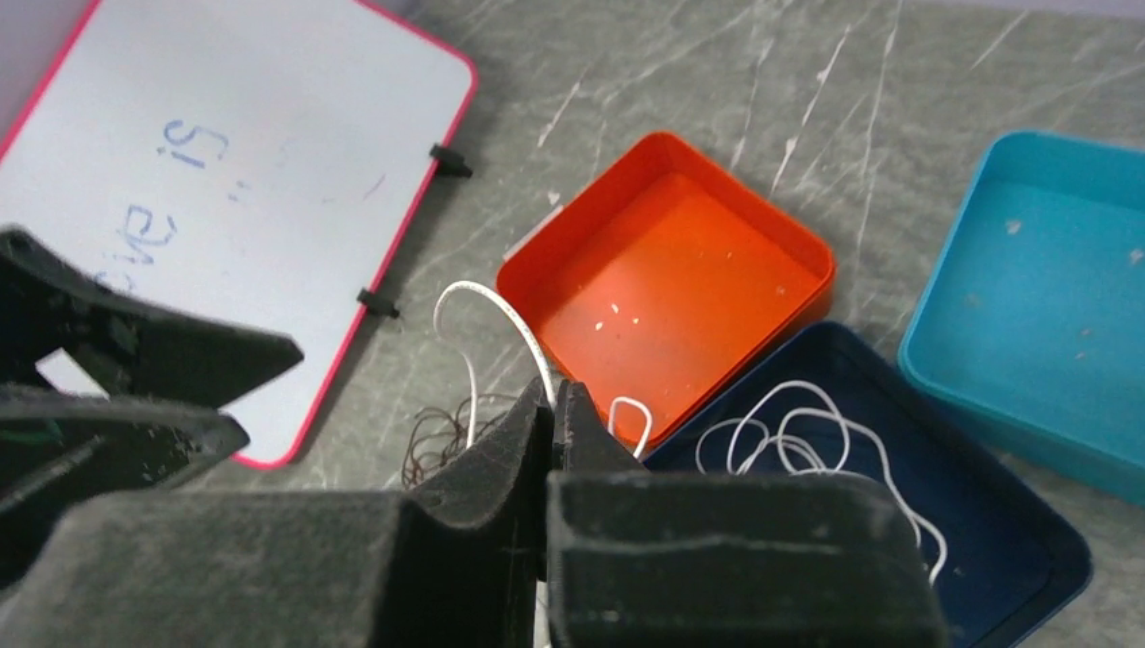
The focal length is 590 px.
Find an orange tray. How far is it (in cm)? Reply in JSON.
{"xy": [670, 277], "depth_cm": 46.5}
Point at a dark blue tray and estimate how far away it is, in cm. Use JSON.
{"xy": [1020, 567], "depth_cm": 32.7}
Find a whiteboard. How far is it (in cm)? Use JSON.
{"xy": [216, 162], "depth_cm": 49.7}
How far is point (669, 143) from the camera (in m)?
0.462
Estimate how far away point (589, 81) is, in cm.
57.5
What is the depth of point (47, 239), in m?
0.462
